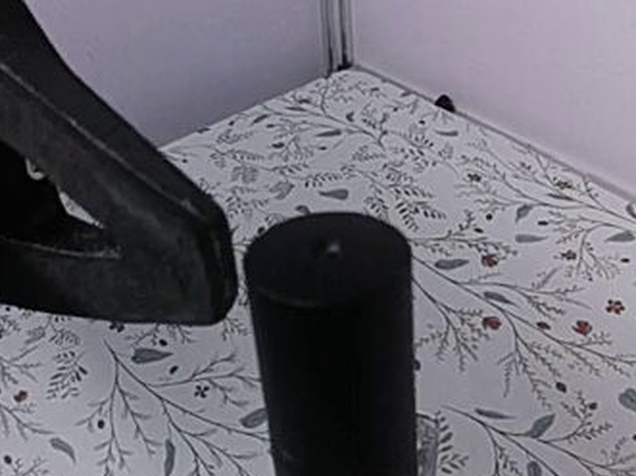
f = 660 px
Q: What's the distance to the spot at pixel (168, 125) from the camera position (cm)? No need to be exact.
A: I'd say 81 centimeters.
Q: Who's closer to the camera, the spot at pixel (102, 250) or the spot at pixel (325, 313)?
A: The spot at pixel (325, 313), I think.
Q: From where the camera stands, is the spot at pixel (471, 162) or the spot at pixel (166, 223) closer?
A: The spot at pixel (166, 223), I think.
Q: Estimate the camera's range to the spot at pixel (339, 331). Report lengths in cm. No need to be exact.
A: 5 centimeters.
